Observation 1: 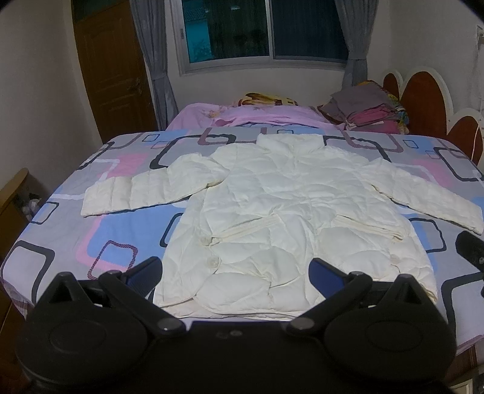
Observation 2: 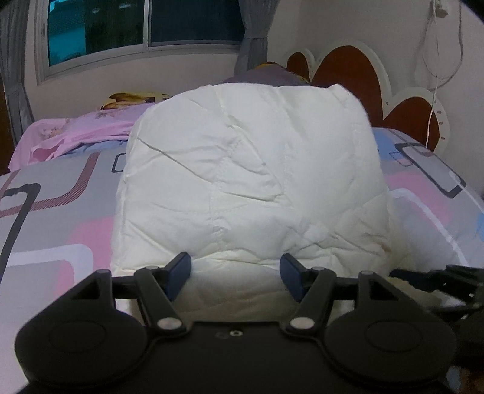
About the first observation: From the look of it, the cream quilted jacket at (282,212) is 46.1 cm from the camera.
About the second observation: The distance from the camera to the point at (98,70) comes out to 117.5 cm.
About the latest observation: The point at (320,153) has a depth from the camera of 14.6 cm.
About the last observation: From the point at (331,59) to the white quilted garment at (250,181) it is 150.5 cm.
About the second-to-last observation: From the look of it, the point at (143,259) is 42.7 cm from the camera.
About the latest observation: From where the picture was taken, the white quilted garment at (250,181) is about 14.2 cm away.
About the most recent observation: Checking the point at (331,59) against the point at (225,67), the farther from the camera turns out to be the point at (225,67).
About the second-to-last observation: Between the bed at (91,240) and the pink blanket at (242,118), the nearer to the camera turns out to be the bed.
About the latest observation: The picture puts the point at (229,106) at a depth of 15.1 cm.
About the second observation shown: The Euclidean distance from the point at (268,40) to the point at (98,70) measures 131.8 cm.
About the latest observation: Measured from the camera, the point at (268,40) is 145.5 cm away.
